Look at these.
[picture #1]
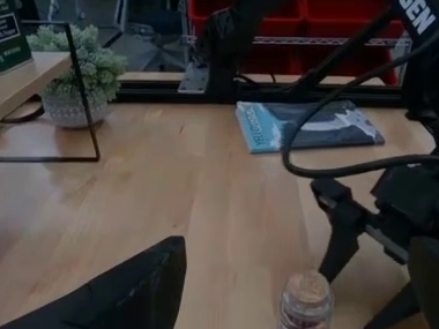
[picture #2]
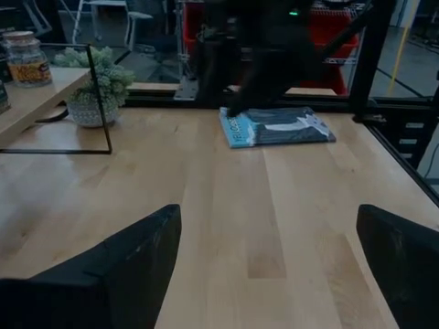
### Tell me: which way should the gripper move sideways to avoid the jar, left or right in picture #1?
left

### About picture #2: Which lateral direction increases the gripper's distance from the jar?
right

